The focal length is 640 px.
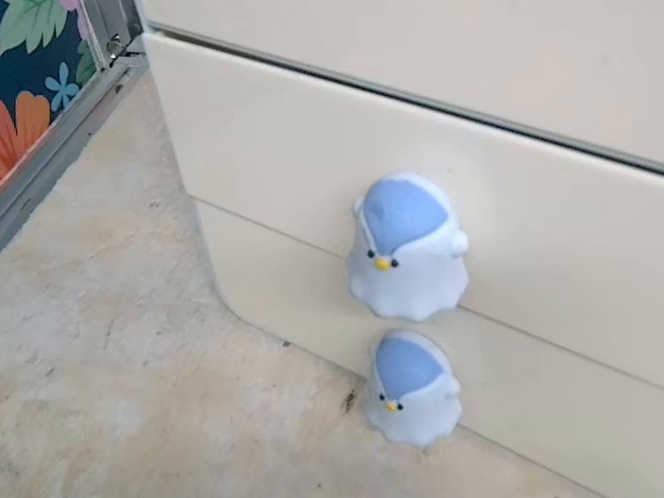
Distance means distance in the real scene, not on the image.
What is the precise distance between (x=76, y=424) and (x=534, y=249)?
0.167 meters

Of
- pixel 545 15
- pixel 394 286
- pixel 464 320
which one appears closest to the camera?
pixel 545 15

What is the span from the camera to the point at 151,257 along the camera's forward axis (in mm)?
285

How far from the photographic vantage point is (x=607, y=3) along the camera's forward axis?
4.04 inches

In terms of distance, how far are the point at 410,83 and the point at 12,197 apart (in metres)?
0.306

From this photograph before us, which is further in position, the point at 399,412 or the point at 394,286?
the point at 399,412

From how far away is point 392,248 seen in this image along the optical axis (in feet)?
0.459

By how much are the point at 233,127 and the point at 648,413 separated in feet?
0.420

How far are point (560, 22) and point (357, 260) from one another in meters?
0.067

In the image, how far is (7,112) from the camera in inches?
15.81

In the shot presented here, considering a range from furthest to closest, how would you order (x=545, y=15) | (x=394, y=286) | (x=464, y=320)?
(x=464, y=320), (x=394, y=286), (x=545, y=15)

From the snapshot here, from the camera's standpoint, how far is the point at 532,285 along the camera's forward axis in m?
0.150

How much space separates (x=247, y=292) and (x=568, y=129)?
0.461ft

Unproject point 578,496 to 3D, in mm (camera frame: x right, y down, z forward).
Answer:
(74, 69, 188)

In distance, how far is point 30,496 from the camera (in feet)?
0.699

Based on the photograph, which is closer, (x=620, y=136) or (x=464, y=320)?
(x=620, y=136)

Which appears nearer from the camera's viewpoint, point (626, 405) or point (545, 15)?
point (545, 15)

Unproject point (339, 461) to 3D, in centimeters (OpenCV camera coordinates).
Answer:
(0.3, 6.3, 20.6)

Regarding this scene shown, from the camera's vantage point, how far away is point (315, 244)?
0.191 m

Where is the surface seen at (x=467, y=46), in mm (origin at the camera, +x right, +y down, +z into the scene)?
(27, -37, 123)

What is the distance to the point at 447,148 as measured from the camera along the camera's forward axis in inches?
5.52

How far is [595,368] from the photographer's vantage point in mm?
154

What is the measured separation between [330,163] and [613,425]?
0.098 meters
